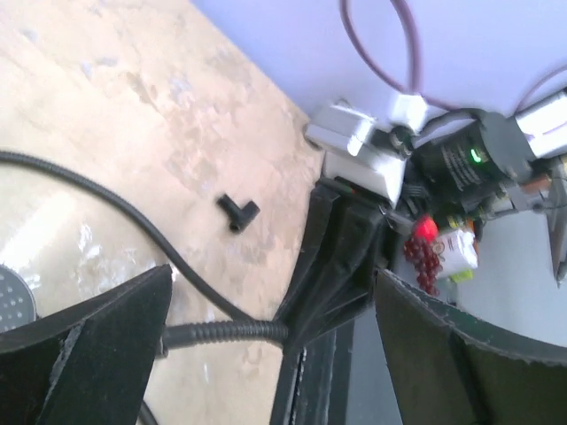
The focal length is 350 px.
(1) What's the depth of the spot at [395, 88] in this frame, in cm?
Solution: 80.3
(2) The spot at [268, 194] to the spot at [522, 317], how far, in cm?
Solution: 236.5
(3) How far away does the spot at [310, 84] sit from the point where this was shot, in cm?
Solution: 83.7
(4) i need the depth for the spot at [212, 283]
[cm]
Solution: 49.7
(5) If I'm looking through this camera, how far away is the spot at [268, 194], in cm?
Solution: 65.2
